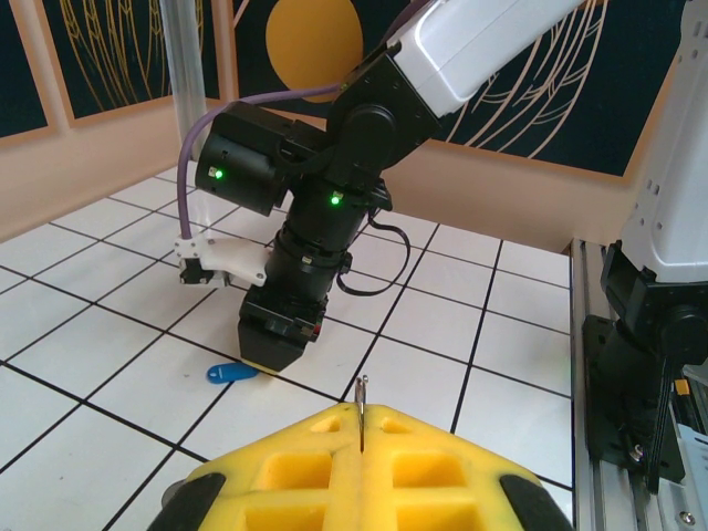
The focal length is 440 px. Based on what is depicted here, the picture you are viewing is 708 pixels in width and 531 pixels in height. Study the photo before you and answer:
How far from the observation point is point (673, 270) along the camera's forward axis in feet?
1.07

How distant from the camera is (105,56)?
2.216ft

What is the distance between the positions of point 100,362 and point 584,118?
67.3 centimetres

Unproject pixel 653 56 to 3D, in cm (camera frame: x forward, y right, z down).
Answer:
(54.7, 38.1, -26.7)

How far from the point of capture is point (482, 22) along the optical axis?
0.25m

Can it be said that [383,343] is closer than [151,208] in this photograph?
Yes

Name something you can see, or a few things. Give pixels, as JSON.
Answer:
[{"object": "keyring", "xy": [361, 401]}]

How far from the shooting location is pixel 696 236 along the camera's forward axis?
31.2cm

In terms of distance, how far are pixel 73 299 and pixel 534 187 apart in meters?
0.65

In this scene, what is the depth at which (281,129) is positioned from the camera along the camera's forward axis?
0.30 m

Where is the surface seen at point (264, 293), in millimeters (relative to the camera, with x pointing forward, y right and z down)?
(349, -69, 20)

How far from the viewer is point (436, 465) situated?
0.237 ft

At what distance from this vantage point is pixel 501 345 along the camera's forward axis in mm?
475

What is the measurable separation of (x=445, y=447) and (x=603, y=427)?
388 mm

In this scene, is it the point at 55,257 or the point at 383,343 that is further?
the point at 55,257

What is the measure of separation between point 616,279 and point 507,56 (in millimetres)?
232

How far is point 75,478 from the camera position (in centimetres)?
32.0

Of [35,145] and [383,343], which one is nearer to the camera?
[383,343]
